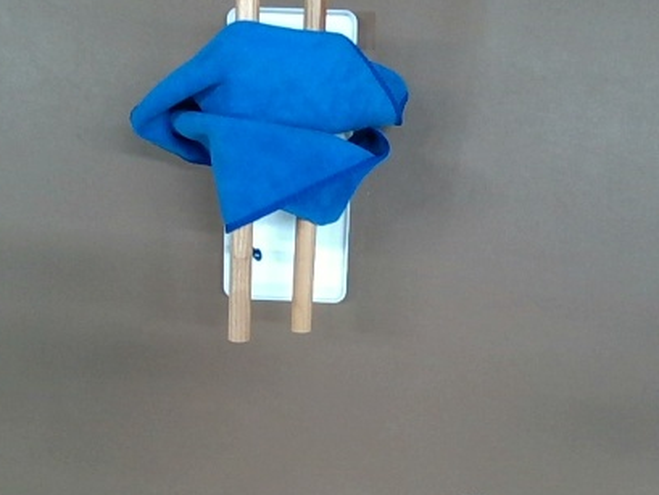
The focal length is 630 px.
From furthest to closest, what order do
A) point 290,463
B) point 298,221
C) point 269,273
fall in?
point 290,463, point 269,273, point 298,221

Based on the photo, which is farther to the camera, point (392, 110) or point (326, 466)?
point (326, 466)

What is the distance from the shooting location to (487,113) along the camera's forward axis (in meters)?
0.522

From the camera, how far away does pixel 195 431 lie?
560mm

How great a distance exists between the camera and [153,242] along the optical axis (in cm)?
53.9

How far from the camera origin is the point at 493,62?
1.698 feet

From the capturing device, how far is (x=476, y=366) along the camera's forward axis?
0.549 metres

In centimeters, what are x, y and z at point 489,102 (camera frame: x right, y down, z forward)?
(13.1, -11.9, 52.1)

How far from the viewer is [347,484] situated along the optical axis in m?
0.565

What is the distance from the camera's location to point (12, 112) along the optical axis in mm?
526

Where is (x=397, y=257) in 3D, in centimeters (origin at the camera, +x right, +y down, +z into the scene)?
(5.8, 0.9, 53.8)

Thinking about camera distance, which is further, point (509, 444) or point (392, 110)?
point (509, 444)

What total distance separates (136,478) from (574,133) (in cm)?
49.3

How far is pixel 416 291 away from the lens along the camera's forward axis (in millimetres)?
541

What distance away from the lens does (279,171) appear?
15.45 inches

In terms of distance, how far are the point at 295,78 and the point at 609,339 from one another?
35.8cm

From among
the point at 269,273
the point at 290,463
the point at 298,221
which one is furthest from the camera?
the point at 290,463

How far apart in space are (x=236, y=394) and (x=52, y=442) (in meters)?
0.179

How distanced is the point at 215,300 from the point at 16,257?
17.9 centimetres

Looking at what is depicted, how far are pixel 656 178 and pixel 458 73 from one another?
188 mm

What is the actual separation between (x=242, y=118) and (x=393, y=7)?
202mm

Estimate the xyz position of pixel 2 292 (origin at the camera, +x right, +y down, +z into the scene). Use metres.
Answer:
(-0.291, 0.040, 0.545)

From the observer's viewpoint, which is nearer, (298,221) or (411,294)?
(298,221)
